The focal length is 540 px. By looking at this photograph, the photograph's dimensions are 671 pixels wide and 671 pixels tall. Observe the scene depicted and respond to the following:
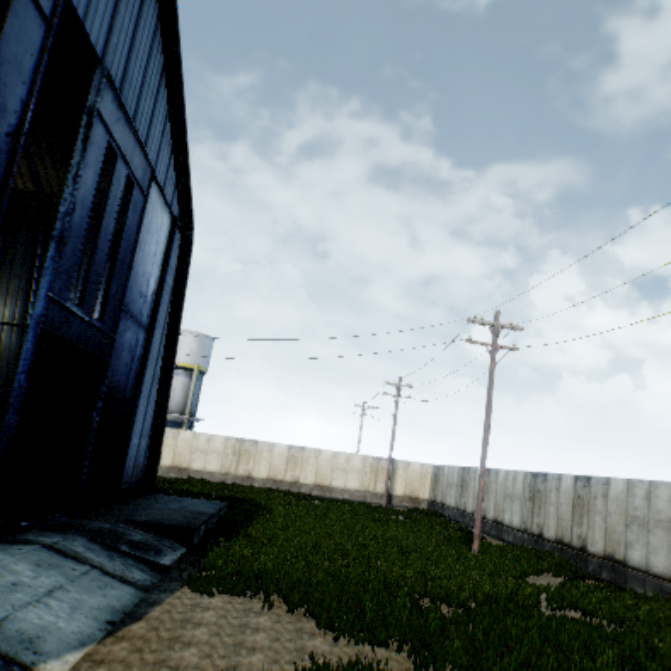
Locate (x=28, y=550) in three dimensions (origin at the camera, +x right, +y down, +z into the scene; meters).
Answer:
(-5.73, 4.09, 10.62)

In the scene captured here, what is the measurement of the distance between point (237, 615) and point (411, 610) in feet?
12.2

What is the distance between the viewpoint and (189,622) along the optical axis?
9.57 meters

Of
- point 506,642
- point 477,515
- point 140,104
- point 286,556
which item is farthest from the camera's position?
point 477,515

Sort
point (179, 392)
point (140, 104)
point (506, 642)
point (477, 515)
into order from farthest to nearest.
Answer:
point (179, 392) → point (477, 515) → point (140, 104) → point (506, 642)

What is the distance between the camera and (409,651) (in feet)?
29.2

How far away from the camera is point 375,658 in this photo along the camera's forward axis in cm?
873

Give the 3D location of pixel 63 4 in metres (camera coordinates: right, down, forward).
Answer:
(-5.31, -6.52, 11.66)

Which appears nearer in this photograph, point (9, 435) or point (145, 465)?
point (9, 435)

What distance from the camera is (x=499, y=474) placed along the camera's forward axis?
29.6m

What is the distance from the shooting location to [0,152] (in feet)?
32.4

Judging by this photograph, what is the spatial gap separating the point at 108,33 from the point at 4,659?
13031mm

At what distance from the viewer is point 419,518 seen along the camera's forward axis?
3173cm

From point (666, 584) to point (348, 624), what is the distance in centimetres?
1138

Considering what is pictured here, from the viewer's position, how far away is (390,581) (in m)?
13.0

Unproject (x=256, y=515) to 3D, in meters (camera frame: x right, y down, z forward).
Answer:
(-3.16, 7.45, 22.43)

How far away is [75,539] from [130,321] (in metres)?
7.72

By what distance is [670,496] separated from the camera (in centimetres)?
1582

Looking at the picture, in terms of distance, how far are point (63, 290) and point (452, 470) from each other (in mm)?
31347

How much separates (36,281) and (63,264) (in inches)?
483

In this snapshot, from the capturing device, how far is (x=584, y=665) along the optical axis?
8.27m

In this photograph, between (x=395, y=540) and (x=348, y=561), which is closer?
(x=348, y=561)

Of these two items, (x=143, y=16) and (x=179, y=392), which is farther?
(x=179, y=392)
